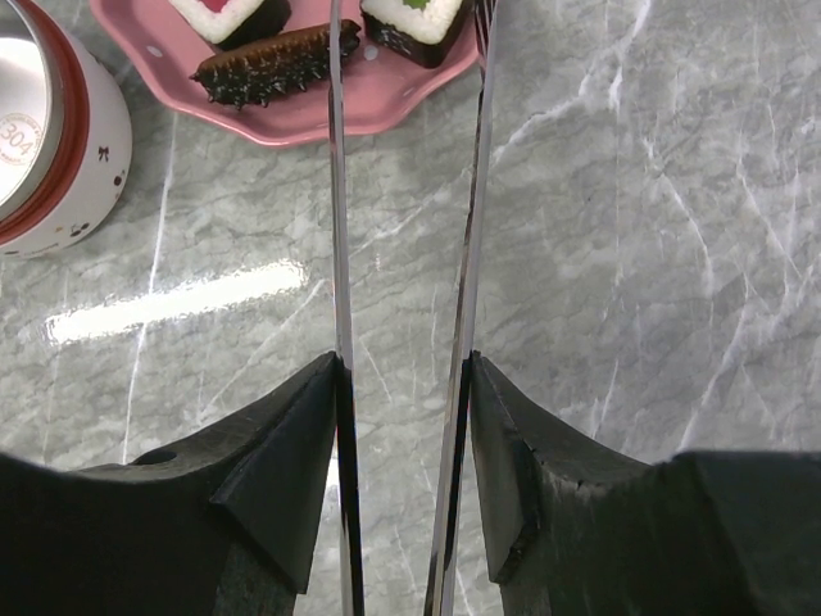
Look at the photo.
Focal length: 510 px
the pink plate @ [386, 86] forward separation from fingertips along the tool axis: 153 mm
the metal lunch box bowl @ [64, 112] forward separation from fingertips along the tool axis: 103 mm
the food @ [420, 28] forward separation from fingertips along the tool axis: 151 mm
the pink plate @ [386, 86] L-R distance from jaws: 12 mm left
